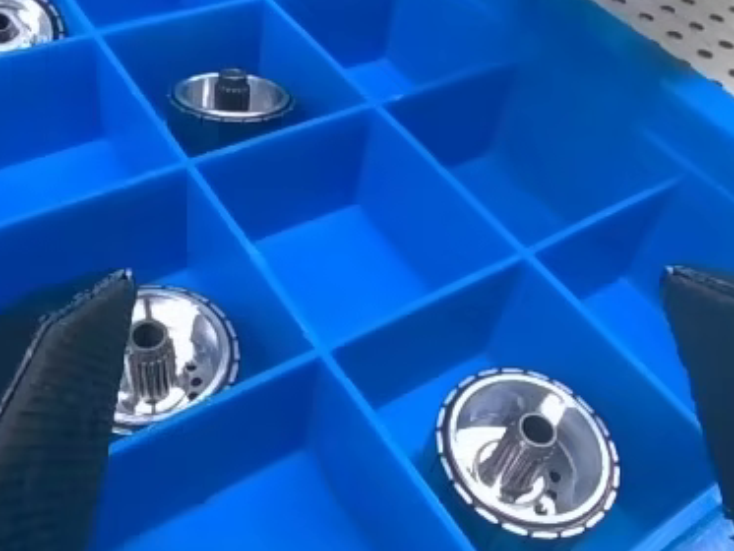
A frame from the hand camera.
Operator: Is pixel <333, 398> or pixel <77, 412> the nearer one? Reply in plain English.
Robot: Of the two, pixel <333, 398> and pixel <77, 412>, the one nearest the camera is pixel <77, 412>.
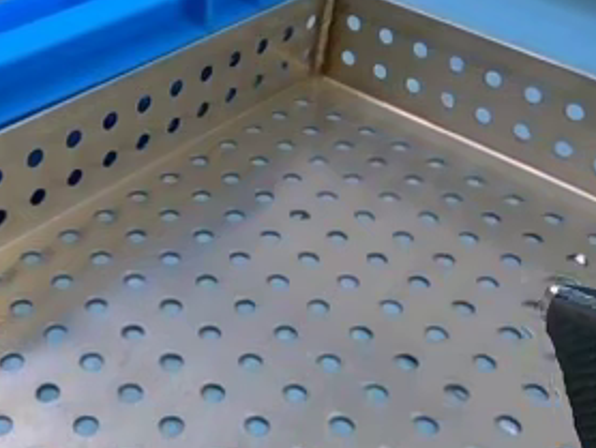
Operator: Is pixel <241, 239> or pixel <414, 97> the nearer one? Reply in plain English.
Robot: Of the two, pixel <241, 239> and pixel <414, 97>, the one nearest the camera is pixel <241, 239>.
